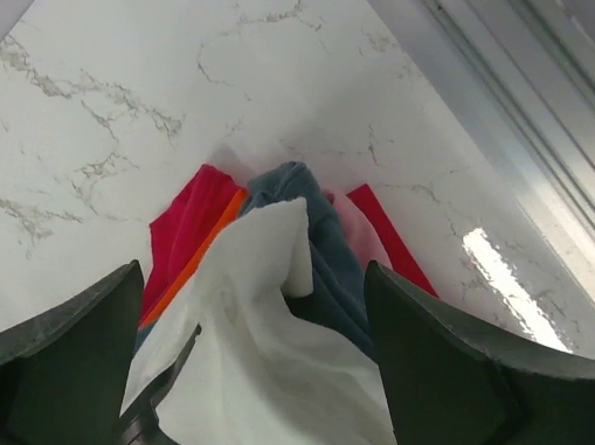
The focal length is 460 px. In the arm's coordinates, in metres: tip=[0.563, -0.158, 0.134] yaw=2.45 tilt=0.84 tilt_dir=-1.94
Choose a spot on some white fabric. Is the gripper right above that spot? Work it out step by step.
White fabric: at (275, 397)
Going straight down, the gripper lands at: (252, 276)
Error right in the image ≈ 0.011 m
Error up in the image ≈ -0.035 m
Image right, in the arm's axes = (cos(yaw), sin(yaw)) = (cos(2.45), sin(2.45)) = (-0.770, 0.638)
Image up, in the arm's axes = (-sin(yaw), cos(yaw)) = (-0.638, -0.770)
Move = error right * image right + error up * image up = 0.011 * (-0.770, 0.638) + (-0.035) * (-0.638, -0.770) = (0.014, 0.034) m
Target = tip + move = (0.563, -0.158) + (0.014, 0.034) = (0.577, -0.124) m
Distance to move = sqrt(0.014^2 + 0.034^2) = 0.037 m
Lined up (within 0.02 m)? 0.037 >= 0.02, so no
